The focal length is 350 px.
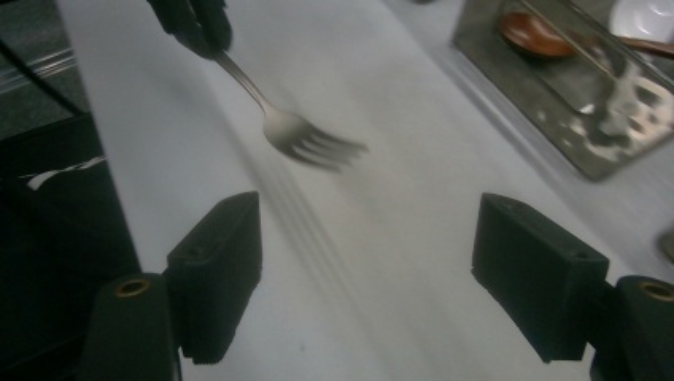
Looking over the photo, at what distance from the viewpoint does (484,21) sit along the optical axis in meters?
0.231

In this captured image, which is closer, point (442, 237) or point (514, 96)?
point (442, 237)

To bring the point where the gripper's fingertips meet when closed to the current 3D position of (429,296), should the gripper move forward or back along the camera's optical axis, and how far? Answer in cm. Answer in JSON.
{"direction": "forward", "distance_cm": 7.8}

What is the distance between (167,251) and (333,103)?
143mm

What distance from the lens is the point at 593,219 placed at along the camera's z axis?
20.9cm

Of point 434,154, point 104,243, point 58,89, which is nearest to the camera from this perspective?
point 434,154

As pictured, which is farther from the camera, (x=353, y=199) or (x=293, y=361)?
(x=353, y=199)

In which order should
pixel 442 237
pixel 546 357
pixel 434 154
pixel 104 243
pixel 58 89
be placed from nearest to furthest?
pixel 546 357, pixel 442 237, pixel 434 154, pixel 104 243, pixel 58 89

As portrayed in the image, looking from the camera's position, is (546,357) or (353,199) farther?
(353,199)

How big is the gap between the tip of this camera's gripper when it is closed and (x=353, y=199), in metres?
0.103

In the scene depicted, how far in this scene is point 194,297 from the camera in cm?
6.7

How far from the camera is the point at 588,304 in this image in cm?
6.8

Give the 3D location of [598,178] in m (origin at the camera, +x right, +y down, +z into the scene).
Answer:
(0.168, -0.008, 0.220)

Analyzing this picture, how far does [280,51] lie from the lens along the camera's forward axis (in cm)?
26.6

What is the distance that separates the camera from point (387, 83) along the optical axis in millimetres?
253

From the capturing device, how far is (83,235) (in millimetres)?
250

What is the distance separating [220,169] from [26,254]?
13.8 centimetres

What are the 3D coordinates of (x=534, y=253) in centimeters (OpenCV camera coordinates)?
(4.4, 1.4, 7.6)

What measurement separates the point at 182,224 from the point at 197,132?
0.066 m

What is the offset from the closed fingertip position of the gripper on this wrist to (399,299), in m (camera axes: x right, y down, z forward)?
(0.026, 0.053, 0.078)

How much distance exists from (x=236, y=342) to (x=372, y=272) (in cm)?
8.2

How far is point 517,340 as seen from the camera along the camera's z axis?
0.596 ft

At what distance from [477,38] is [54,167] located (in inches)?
15.90

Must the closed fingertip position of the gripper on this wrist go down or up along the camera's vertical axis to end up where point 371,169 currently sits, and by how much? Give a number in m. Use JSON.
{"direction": "up", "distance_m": 0.021}

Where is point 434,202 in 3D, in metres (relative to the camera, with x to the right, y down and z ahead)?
(0.061, 0.007, 0.214)

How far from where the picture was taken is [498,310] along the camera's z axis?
18.8cm

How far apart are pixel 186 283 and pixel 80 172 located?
0.939 feet
